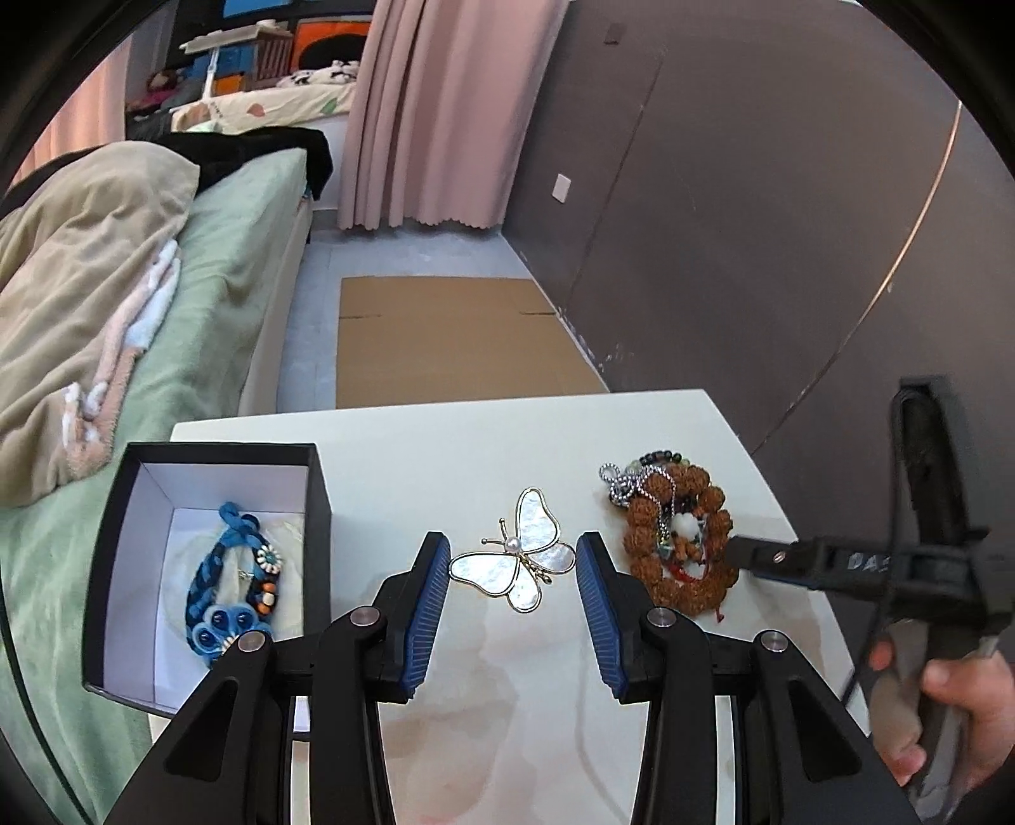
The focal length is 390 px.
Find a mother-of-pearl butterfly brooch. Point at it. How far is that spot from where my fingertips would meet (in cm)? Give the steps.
Where the fingertips would meet: at (509, 543), depth: about 13.1 cm
Mother-of-pearl butterfly brooch: at (533, 554), depth: about 12.5 cm
Forward = object depth - fingertip depth = 12.5 - 13.1 = -0.6 cm
Right of the fingertips: about 0.8 cm
Down from the fingertips: about 0.3 cm
Total distance = sqrt(forward^2 + right^2 + down^2) = sqrt((-0.6)^2 + 0.8^2 + 0.3^2) = 1.0 cm
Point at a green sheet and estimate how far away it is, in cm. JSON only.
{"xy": [191, 376], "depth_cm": 25.3}
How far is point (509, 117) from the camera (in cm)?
107.1
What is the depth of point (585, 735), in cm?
14.7
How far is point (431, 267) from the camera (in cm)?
125.8
